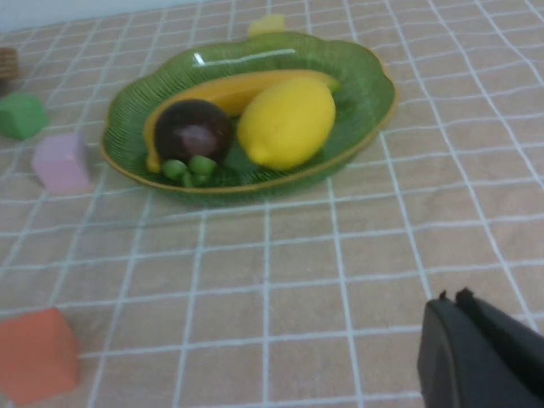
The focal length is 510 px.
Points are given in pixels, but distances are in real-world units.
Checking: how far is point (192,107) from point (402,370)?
Best guess: 23.4 cm.
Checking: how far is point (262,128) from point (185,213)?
Best guess: 9.0 cm.
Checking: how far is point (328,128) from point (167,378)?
Best guess: 21.8 cm.
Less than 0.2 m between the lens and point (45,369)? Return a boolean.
false
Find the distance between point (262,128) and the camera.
I'd say 37.1 cm.
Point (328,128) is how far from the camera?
Estimated at 39.8 cm.
